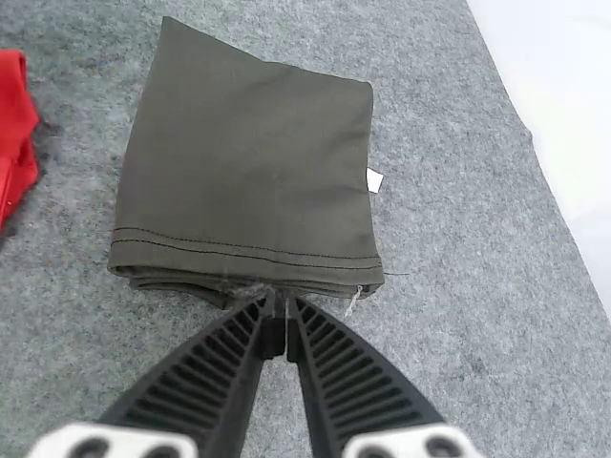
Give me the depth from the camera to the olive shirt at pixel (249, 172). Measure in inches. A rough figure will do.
10 inches
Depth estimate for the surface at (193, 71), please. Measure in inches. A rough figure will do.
10 inches
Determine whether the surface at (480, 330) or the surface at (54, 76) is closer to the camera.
the surface at (54, 76)
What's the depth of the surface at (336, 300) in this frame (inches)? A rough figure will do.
11 inches
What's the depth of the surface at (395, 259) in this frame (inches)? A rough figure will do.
13 inches
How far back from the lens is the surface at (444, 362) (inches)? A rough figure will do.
12 inches
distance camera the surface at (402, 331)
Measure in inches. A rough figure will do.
12 inches
